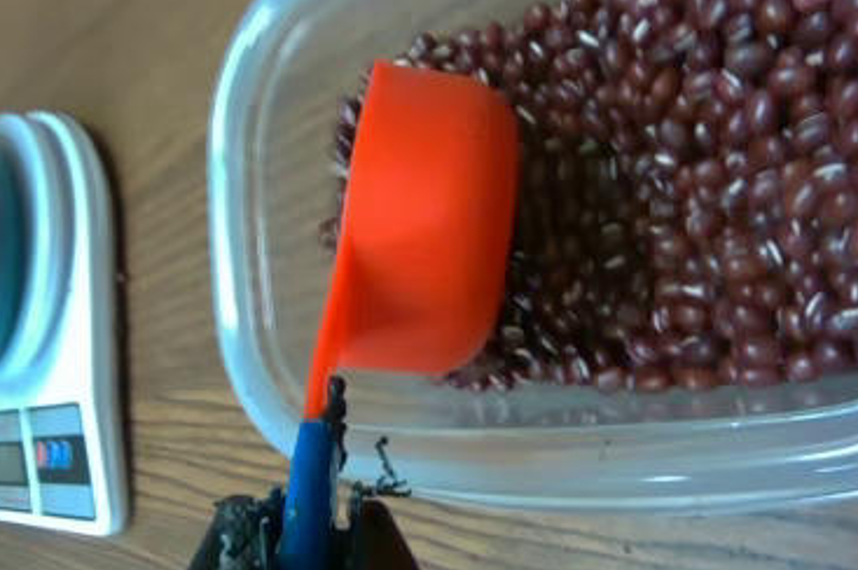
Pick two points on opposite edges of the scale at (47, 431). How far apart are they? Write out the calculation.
Physical size: about 21.2 cm
Edge pixels: (33, 113), (53, 528)
Size in the image = sqrt((53 - 33)^2 + (528 - 113)^2) = 415 px
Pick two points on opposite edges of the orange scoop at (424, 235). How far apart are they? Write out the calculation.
Physical size: about 5.8 cm
Edge pixels: (399, 370), (455, 76)
Size in the image = sqrt((455 - 399)^2 + (370 - 76)^2) = 299 px
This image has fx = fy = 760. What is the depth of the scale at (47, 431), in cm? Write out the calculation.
Distance from the camera = focal length * physical size / size in the image = 760 * 21.2 / 415 = 38.8 cm
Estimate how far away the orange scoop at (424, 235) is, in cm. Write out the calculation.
Distance from the camera = focal length * physical size / size in the image = 760 * 5.8 / 299 = 14.7 cm
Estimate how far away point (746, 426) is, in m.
0.103
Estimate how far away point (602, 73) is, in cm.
16.5
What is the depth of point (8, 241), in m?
0.354
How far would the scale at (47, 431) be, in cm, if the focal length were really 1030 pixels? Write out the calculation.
Distance from the camera = focal length * physical size / size in the image = 1030 * 21.2 / 415 = 52.6 cm
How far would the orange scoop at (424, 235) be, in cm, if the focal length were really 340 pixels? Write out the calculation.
Distance from the camera = focal length * physical size / size in the image = 340 * 5.8 / 299 = 6.6 cm
